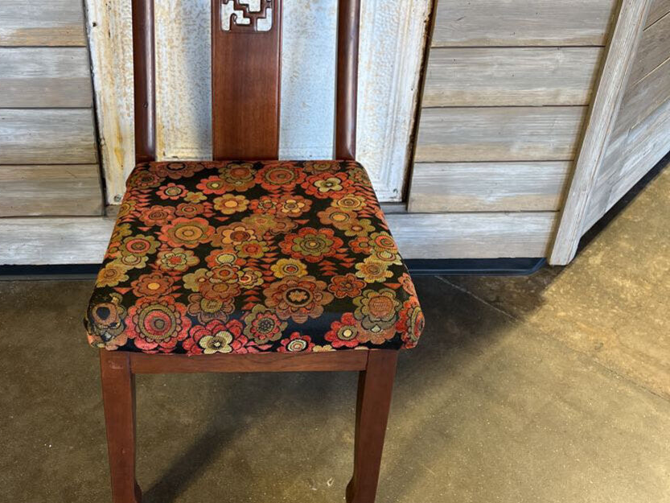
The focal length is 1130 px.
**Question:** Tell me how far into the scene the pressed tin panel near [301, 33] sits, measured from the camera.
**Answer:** around 1.96 metres

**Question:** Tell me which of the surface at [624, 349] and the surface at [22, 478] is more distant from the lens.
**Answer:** the surface at [624, 349]

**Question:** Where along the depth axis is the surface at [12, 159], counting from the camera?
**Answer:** around 2.06 metres

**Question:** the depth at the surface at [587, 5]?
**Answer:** around 1.95 metres

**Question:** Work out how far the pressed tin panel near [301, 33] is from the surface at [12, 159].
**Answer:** around 0.58 metres

